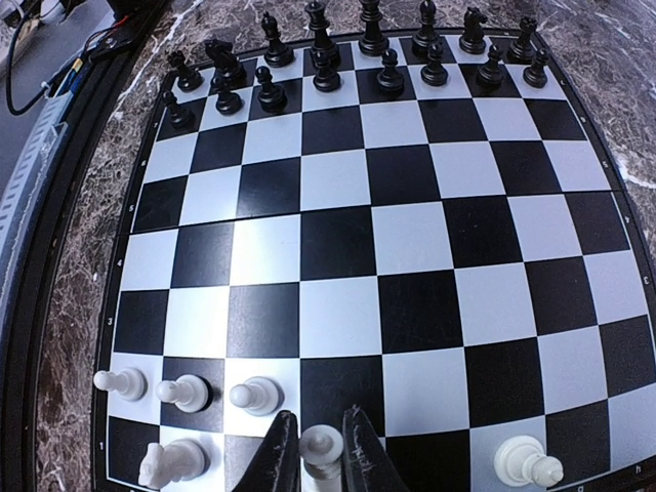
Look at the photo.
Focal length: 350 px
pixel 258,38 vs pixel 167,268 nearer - Pixel 167,268
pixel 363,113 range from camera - 6.9 inches
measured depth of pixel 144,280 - 6.2 inches
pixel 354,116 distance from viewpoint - 6.9 inches
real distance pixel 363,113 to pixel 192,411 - 6.5 inches
